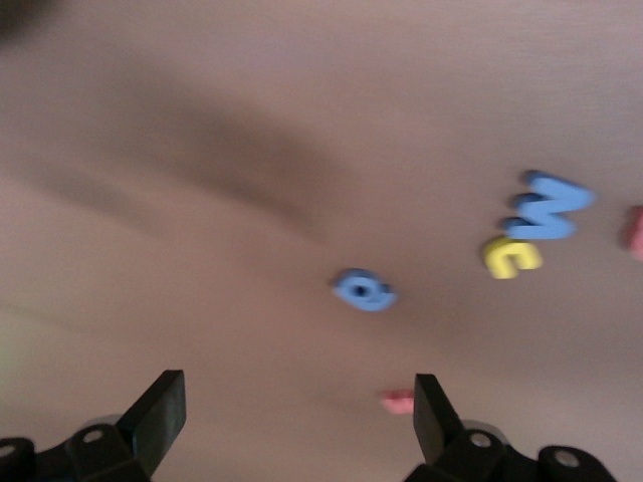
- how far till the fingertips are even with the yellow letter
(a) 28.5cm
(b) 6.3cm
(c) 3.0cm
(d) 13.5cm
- b
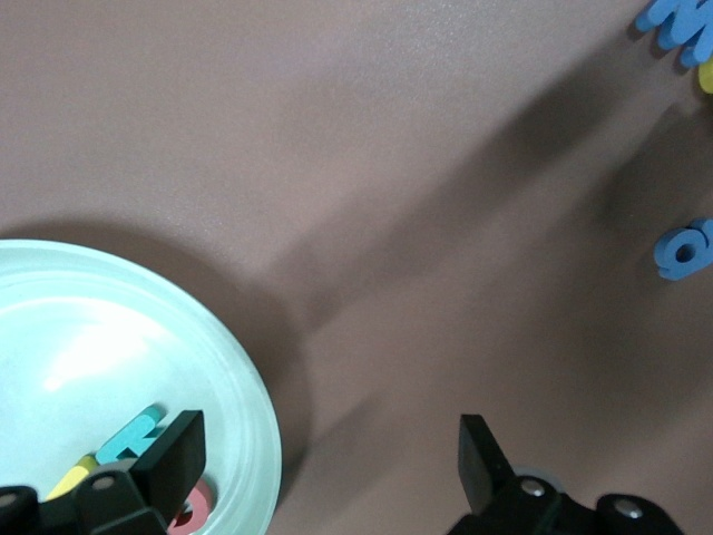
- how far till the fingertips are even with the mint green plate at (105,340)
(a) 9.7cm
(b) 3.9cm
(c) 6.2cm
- b
